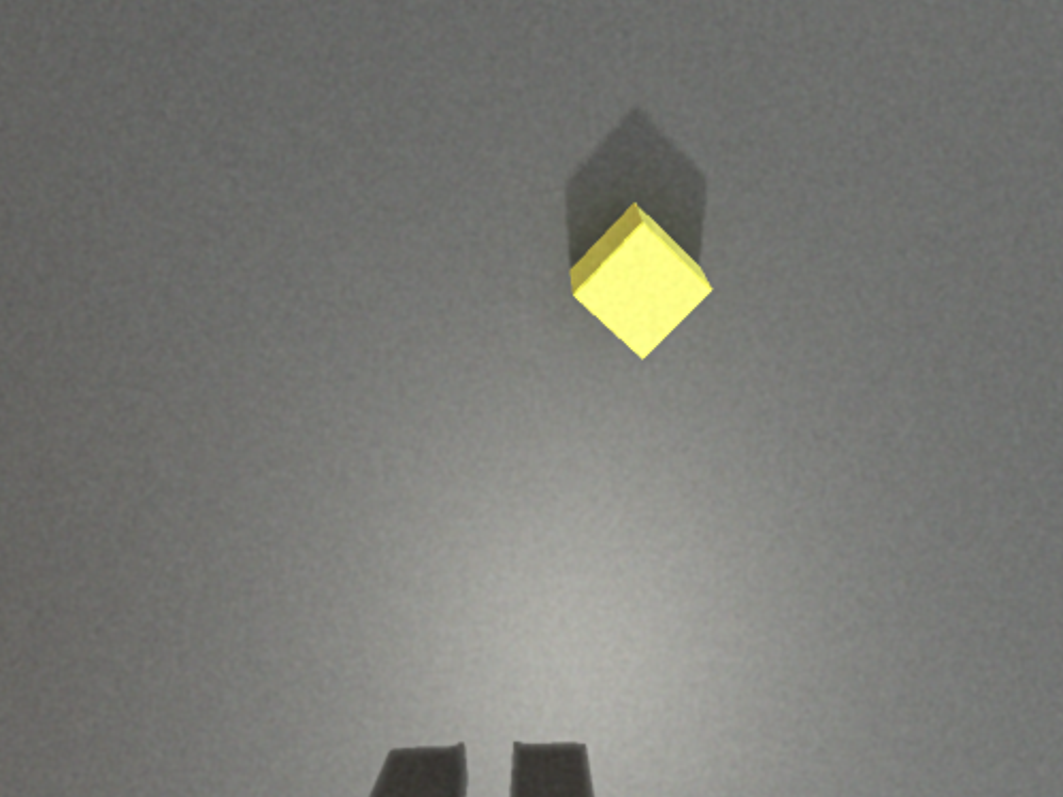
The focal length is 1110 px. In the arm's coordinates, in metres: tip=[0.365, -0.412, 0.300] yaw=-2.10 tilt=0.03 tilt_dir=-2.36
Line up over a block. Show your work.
Block: pixel (638, 282)
Going straight down, the gripper lands at: (516, 237)
Offset right in the picture ≈ 0.033 m
Offset up in the picture ≈ -0.007 m
Picture right, in the arm's axes = (cos(yaw), sin(yaw)) = (cos(-2.10), sin(-2.10)) = (-0.505, -0.863)
Picture up, in the arm's axes = (-sin(yaw), cos(yaw)) = (0.863, -0.505)
Move = offset right × picture right + offset up × picture up = 0.033 × (-0.505, -0.863) + (-0.007) × (0.863, -0.505) = (-0.023, -0.025) m
Goal = tip + move = (0.365, -0.412) + (-0.023, -0.025) = (0.342, -0.437) m
Distance to move = √((-0.023)² + (-0.025)²) = 0.034 m
Already lined up (within 0.02 m)? 0.034 ≥ 0.02, so no
